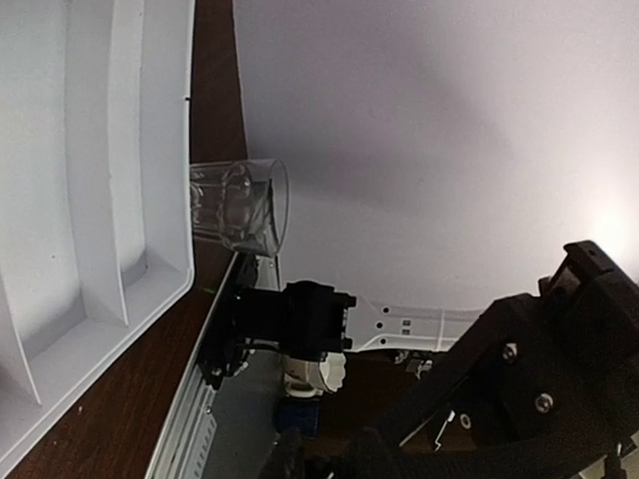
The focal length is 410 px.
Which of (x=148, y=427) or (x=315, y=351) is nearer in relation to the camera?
(x=148, y=427)

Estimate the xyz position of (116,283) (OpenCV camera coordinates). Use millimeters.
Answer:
(-114, 25, 210)

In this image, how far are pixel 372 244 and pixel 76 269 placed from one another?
0.48 metres

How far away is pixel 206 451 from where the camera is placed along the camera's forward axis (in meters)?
0.43

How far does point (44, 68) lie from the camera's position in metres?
0.16

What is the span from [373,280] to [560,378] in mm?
569

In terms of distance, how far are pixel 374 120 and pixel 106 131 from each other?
396 mm

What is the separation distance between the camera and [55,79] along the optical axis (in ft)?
0.57

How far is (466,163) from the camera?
0.54 meters

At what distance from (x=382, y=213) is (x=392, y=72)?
0.693 ft

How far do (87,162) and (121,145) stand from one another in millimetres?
58

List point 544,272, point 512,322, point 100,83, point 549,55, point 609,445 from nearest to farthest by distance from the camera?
point 609,445 → point 512,322 → point 100,83 → point 549,55 → point 544,272

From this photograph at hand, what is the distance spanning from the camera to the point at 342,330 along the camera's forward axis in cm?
44.4

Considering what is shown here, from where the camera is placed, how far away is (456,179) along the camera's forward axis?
0.55m

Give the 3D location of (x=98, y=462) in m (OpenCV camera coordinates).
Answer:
(-0.155, 0.156, 0.230)

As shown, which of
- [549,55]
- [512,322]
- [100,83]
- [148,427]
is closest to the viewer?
[512,322]

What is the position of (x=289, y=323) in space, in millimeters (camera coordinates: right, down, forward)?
(-34, 94, 453)

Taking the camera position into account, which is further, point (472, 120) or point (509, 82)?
point (472, 120)

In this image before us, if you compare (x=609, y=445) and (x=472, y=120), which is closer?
(x=609, y=445)

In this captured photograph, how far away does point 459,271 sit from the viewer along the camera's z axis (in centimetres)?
63.8

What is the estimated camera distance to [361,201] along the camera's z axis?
23.56 inches

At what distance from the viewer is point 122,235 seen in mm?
259

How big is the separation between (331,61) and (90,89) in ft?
1.18
